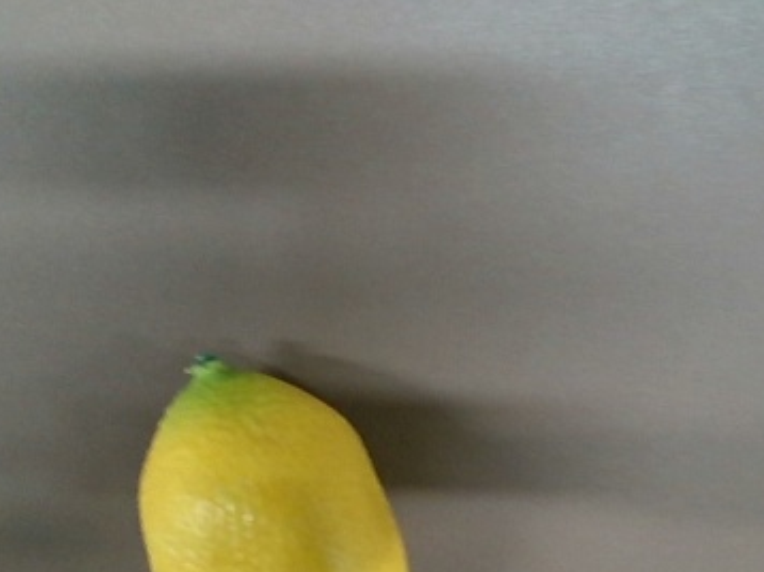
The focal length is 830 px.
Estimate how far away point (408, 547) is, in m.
0.251
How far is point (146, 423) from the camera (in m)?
0.244
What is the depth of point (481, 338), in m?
0.230
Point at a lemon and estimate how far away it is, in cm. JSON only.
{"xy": [278, 562], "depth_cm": 19.3}
